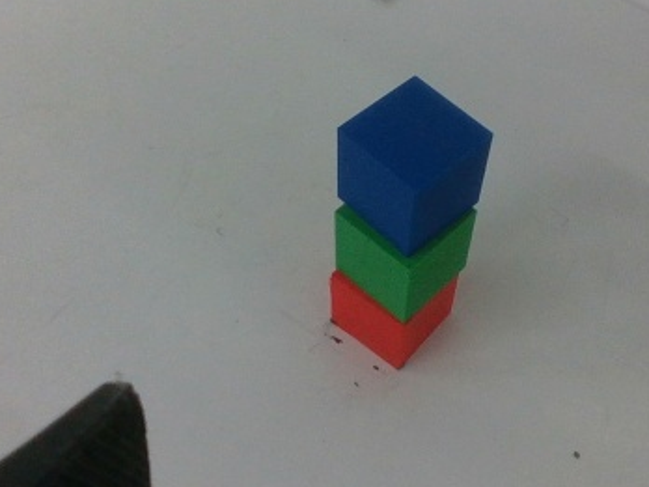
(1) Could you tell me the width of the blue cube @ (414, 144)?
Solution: Looks like 7 centimetres.
